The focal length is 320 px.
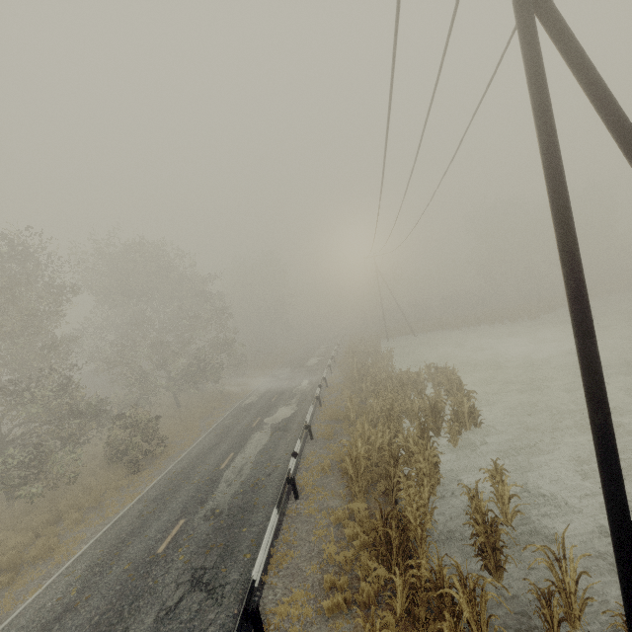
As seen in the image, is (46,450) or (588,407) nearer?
(588,407)

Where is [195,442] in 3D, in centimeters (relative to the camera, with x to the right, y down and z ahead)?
(-779, 817, 2034)

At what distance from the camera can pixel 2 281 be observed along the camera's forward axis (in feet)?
50.2

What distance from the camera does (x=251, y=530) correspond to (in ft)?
33.5

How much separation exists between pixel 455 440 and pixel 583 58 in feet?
41.3

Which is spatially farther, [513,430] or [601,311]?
[601,311]

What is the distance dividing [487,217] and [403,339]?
26798mm

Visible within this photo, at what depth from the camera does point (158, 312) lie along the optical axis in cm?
3097

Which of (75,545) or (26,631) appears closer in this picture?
(26,631)

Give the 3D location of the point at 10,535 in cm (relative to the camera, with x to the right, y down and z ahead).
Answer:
(-1252, 900, 1295)

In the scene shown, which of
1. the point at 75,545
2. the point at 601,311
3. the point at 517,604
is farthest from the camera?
the point at 601,311

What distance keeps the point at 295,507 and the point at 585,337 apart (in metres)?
10.3

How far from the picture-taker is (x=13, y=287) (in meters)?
16.9

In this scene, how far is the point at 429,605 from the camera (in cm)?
700

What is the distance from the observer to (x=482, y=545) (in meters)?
7.28

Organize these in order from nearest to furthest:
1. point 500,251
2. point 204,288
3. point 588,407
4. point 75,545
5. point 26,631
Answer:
point 588,407, point 26,631, point 75,545, point 204,288, point 500,251

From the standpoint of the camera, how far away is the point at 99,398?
20109 millimetres

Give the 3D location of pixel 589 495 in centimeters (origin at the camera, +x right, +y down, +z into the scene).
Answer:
(797, 523, 922)

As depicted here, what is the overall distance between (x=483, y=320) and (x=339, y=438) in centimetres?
3446

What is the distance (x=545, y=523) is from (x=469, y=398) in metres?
6.58

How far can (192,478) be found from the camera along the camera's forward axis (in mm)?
14820
